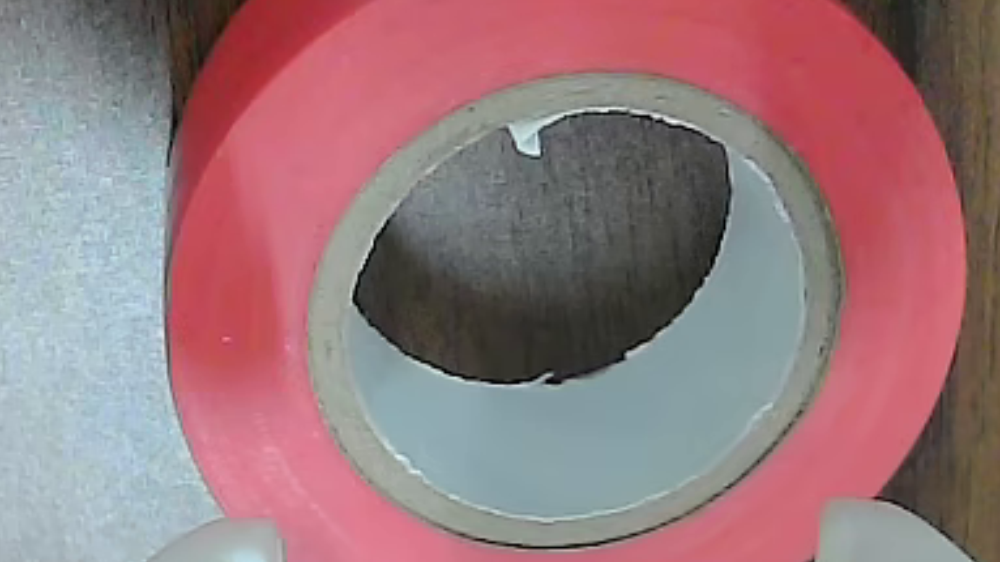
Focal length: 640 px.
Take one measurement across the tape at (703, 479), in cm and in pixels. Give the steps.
Physical span ~ 13.0 cm
Edges: (171, 258), (964, 258)
Apparent span = 964 - 171 = 793 px
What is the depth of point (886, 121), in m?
0.102
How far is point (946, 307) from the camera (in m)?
0.112
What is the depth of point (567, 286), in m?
0.145
